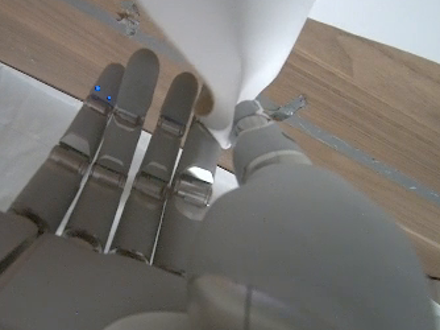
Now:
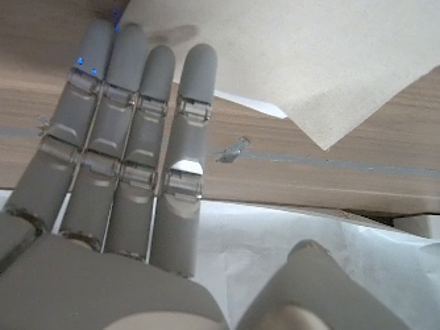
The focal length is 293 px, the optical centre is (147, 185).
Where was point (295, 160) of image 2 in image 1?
[342, 148]
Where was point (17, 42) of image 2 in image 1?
out of view
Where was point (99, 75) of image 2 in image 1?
moved
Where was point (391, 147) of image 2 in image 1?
out of view
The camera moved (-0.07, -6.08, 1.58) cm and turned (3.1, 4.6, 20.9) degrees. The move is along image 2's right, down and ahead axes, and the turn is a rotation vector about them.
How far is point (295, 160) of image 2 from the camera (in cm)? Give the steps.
Match in image 1: (342, 148)
Lens distortion: small
Corrected for the turn = (342, 148) rotated by (-3.1, -4.6, -20.9) degrees = (287, 106)
Disparity in y = 106 - 160 = -54 px
Pixels from centre = 106 - 185 = -79 px
Depth = (focal length · move down - pixels from centre · move ahead) / disparity = (293 · (-6.08) - (-79) · 1.58) / (-54) = (-1781.44 - (-124.82)) / (-54) = -1656.62 / (-54) = 30.7 cm
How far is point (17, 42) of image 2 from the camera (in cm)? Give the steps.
Match in image 1: out of view, so can't triangulate
Estimated depth ≈ 15.1 cm
